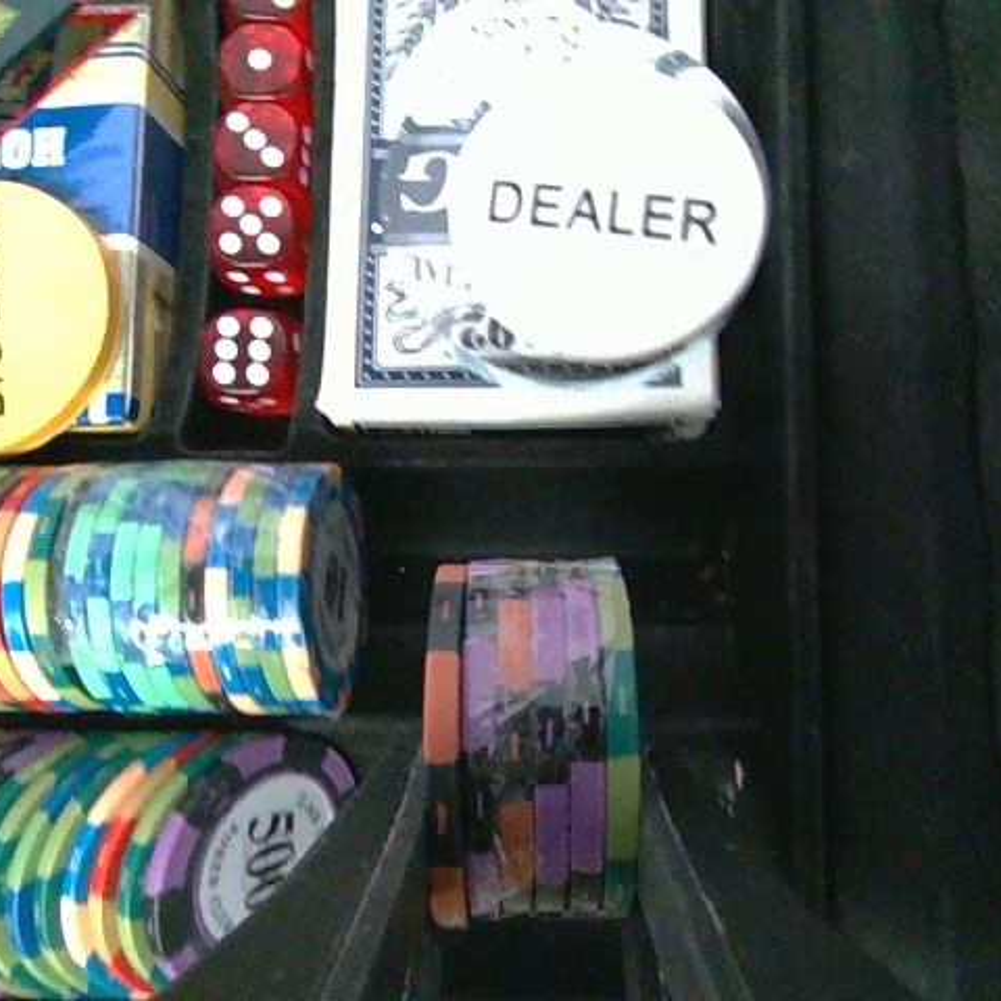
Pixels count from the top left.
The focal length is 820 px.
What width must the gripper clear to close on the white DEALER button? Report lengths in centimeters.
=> 4.8
